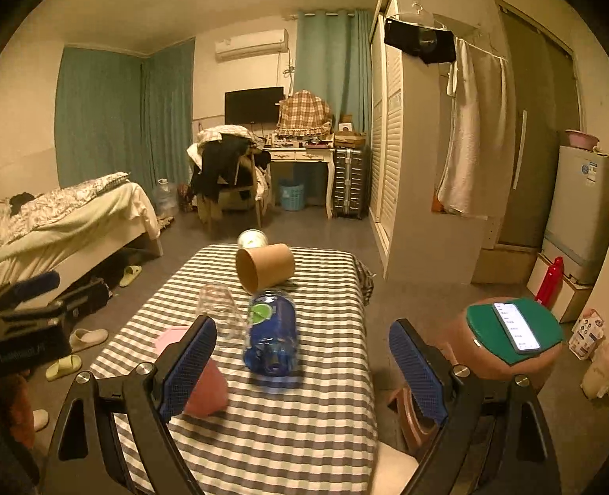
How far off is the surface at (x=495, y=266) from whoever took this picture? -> Around 125.0 cm.
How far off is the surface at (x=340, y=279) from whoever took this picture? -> Around 48.1 cm.
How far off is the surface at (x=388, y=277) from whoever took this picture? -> Around 139.4 cm.
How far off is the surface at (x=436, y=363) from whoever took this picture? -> Around 7.1 cm.
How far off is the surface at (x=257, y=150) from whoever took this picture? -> Around 188.6 cm.
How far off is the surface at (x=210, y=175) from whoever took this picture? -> Around 161.7 cm.
